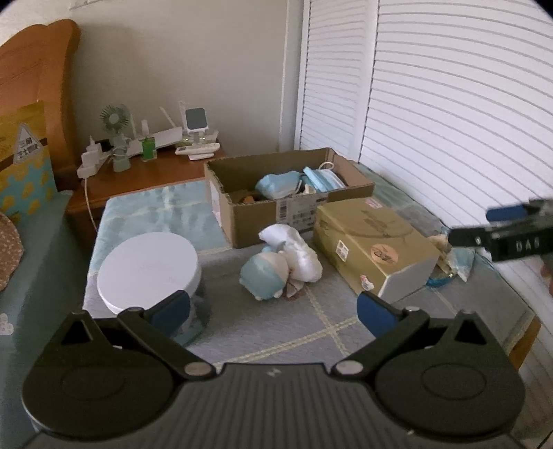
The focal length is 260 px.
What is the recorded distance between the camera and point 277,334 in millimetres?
236

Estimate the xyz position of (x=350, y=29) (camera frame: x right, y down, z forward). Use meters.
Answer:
(0.217, -0.578, 0.543)

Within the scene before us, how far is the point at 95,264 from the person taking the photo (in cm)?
29.1

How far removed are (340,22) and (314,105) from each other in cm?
34.1

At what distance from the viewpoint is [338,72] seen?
2.180 feet

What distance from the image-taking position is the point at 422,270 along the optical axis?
0.247m

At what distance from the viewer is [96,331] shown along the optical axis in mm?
67

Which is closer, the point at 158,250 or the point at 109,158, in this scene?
the point at 158,250

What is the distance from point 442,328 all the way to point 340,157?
0.393 metres

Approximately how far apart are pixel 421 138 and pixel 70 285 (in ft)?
2.880

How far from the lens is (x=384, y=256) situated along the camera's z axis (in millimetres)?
239

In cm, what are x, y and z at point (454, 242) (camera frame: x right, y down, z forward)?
(16.1, 1.0, 18.9)

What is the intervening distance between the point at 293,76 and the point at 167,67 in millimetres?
488

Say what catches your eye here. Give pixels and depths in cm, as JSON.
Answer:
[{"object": "white-lidded jar", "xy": [149, 269], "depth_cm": 20.2}, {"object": "tan carton", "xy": [370, 249], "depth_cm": 24.6}, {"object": "open cardboard box", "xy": [242, 211], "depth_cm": 29.6}, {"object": "wooden nightstand", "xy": [138, 180], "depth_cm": 61.2}]

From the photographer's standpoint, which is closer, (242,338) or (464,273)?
(242,338)

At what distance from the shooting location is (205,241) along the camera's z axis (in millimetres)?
341

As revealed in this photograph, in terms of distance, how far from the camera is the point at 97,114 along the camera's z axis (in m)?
0.711

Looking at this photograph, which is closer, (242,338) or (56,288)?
(242,338)
